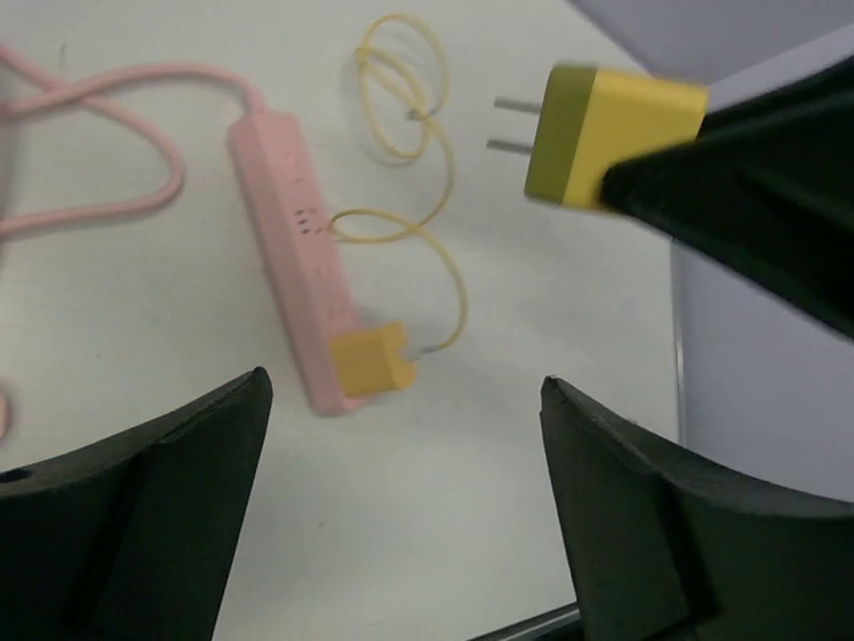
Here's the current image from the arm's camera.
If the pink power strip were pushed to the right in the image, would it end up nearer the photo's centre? yes
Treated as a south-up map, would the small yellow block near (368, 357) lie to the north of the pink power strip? yes
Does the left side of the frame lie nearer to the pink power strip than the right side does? yes
